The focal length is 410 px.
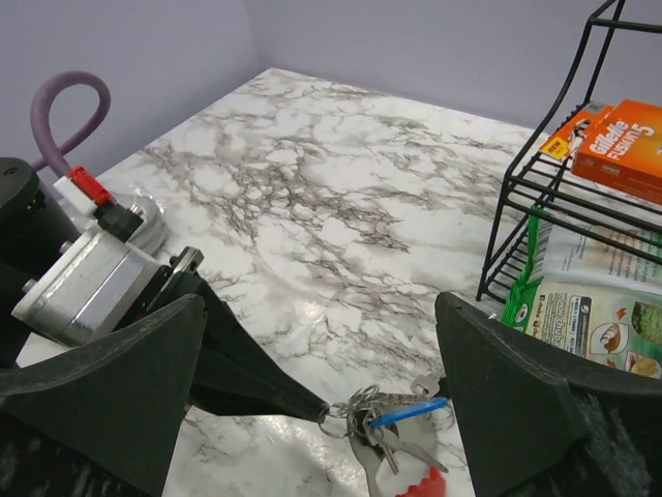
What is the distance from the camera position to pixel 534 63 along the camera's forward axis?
591mm

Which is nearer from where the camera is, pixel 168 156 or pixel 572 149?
pixel 572 149

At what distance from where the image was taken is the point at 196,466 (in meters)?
0.363

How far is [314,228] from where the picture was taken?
55.1 cm

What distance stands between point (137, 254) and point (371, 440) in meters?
0.186

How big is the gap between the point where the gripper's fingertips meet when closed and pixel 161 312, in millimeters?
53

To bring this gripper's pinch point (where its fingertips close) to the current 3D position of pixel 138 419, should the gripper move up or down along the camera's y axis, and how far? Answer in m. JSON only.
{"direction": "down", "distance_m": 0.022}

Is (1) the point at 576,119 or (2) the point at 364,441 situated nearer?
(2) the point at 364,441

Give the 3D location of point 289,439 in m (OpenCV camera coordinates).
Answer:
(-0.041, 0.172, 0.369)

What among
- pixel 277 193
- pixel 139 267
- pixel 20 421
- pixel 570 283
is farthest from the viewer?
pixel 277 193

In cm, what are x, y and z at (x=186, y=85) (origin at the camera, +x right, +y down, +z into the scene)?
(-29.9, -33.6, 82.0)

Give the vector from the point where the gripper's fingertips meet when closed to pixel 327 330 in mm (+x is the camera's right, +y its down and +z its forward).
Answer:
(-1, 67, 292)

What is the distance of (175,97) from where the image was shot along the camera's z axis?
809mm

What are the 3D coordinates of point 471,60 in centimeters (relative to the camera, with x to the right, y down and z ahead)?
(22.1, -30.5, 64.8)

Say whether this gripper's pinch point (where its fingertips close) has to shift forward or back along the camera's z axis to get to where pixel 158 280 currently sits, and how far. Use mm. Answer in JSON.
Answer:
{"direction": "forward", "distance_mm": 62}

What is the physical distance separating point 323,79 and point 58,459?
877 millimetres

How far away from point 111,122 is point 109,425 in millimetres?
780

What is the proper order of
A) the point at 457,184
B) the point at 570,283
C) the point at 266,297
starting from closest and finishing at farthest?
the point at 570,283
the point at 266,297
the point at 457,184

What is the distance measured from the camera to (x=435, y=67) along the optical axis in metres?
0.692

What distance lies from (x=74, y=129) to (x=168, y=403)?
0.734 meters

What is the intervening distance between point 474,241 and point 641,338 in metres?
0.219

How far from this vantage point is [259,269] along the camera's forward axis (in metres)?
0.513

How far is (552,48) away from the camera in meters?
0.564

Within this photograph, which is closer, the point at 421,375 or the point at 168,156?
the point at 421,375

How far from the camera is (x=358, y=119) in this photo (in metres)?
0.725

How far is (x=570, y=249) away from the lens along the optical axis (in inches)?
14.30

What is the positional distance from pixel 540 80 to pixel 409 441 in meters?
0.546
